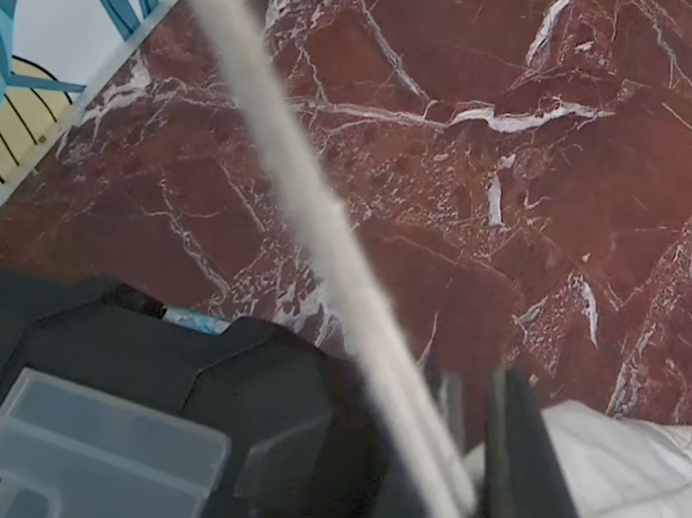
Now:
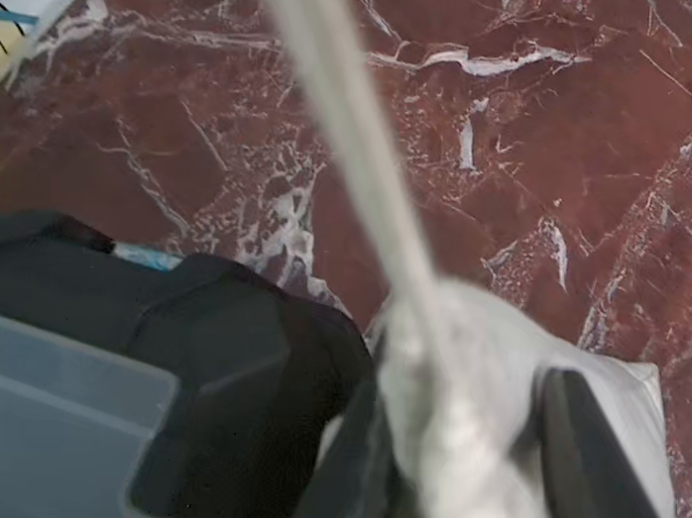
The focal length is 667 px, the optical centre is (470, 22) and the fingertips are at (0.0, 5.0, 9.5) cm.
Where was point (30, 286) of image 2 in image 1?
[90, 351]
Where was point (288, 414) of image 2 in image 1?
[336, 473]
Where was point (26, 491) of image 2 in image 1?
out of view
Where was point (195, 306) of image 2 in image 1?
[243, 369]
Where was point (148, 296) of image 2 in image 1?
[200, 360]
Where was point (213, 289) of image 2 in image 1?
[259, 352]
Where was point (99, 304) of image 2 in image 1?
[155, 368]
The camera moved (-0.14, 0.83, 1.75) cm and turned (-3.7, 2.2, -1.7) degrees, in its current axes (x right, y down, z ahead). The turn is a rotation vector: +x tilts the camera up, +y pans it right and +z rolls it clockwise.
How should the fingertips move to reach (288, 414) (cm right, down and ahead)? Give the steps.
In image 1: (336, 473)
Lens distortion: small, but non-square pixels can throw off triangulation
Depth by eye ≈ 20.7 cm
Right of the camera ≈ -5.6 cm
Down from the camera ≈ 11.4 cm
From the fingertips = (right, down, depth) - fingertips = (-5.6, 11.4, 20.7) - (0.0, 5.0, 9.5) = (-5.6, 6.4, 11.2) cm
Between the fingers? no
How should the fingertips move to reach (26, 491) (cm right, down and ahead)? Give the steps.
In image 1: out of view, so can't triangulate
Depth by eye ≈ 17.6 cm
Right of the camera ≈ -11.8 cm
Down from the camera ≈ 11.7 cm
From the fingertips = (right, down, depth) - fingertips = (-11.8, 11.7, 17.6) - (0.0, 5.0, 9.5) = (-11.8, 6.7, 8.1) cm
Between the fingers? no
